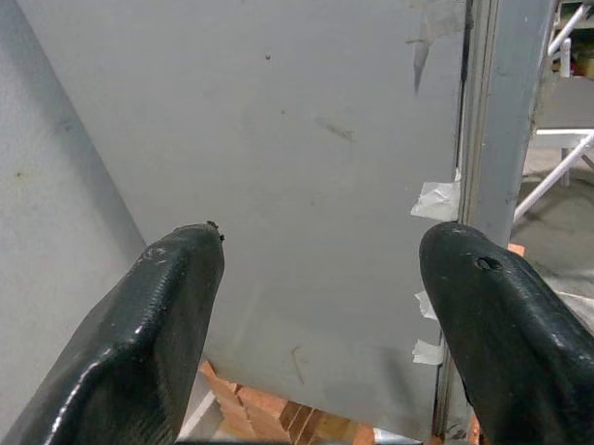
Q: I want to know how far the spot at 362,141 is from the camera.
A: approx. 31.7 centimeters
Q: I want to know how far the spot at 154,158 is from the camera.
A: approx. 44.4 centimeters
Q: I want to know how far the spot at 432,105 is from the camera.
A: approx. 27.3 centimeters
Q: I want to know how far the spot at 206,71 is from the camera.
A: approx. 34.4 centimeters
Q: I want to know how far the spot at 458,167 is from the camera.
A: approx. 29.6 centimeters
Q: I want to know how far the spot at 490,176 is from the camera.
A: approx. 28.8 centimeters
